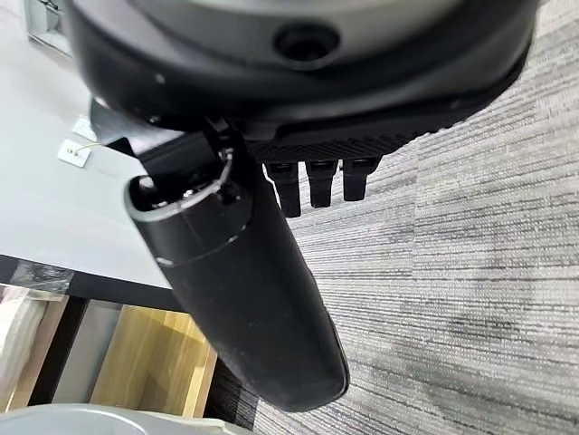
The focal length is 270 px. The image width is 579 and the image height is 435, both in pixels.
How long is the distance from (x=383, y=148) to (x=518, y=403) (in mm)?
185

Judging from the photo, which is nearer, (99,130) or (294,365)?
(99,130)

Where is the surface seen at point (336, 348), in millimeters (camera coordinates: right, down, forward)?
(17, 42, 94)

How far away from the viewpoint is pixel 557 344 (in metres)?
0.151

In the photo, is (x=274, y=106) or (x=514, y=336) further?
(x=514, y=336)

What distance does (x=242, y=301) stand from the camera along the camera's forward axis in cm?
6.7

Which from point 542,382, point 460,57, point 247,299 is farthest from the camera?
point 542,382

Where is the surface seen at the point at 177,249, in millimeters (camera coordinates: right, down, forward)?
(-23, 5, 58)

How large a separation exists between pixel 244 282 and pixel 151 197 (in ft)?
0.093

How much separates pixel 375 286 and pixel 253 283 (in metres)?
0.219

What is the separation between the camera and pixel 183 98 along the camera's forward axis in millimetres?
49

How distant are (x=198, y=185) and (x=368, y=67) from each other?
4.0cm

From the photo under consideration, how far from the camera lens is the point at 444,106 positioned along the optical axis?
0.178 feet

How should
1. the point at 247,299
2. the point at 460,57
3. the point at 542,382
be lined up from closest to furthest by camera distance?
the point at 460,57, the point at 247,299, the point at 542,382

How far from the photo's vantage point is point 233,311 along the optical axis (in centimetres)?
6.8

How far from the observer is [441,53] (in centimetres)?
4.5

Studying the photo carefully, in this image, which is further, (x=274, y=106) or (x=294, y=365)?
(x=294, y=365)

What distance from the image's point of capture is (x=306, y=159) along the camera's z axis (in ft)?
0.256

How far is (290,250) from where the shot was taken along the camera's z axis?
7.2 centimetres

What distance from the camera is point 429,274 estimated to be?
0.734 ft

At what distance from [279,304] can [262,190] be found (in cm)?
3.0

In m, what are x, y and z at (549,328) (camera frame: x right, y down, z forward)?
(0.151, 0.060, 0.157)

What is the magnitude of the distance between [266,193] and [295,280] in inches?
0.98
